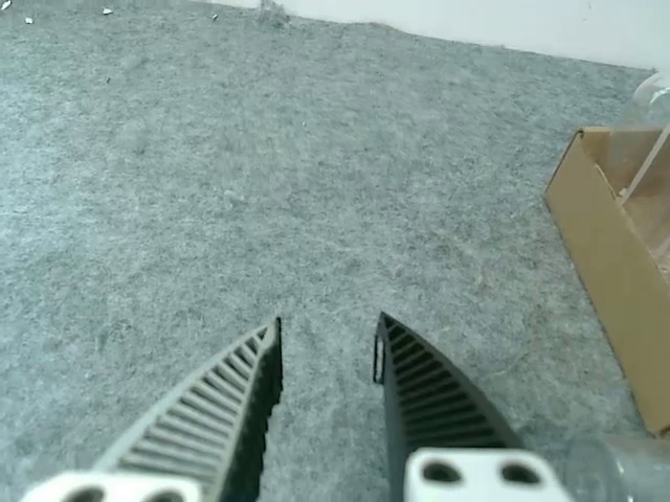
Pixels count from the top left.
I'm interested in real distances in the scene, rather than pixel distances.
The distance of the spot at pixel (76, 118) from the spot at pixel (479, 124) is about 12.0 inches.
Between the spot at pixel (573, 94) and the spot at pixel (422, 288), the one closer to the camera is the spot at pixel (422, 288).
The camera depth at the spot at pixel (416, 85) is 15.4 inches.
Measured from the camera, the closer of the spot at pixel (30, 439) and the spot at pixel (76, 118) is the spot at pixel (30, 439).
In the real scene, the spot at pixel (30, 439) and the spot at pixel (573, 94) are separated by 17.2 inches, point to point.
